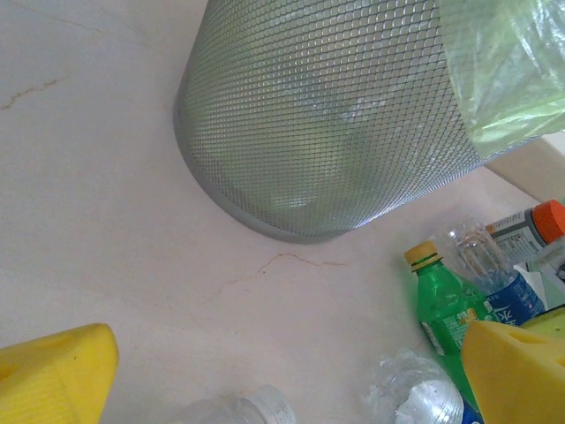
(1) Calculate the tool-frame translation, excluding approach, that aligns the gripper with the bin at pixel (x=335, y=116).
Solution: The gripper should go 2.4 cm right and 4.0 cm up.
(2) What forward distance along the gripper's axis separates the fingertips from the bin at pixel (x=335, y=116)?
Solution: Looks like 10.5 cm.
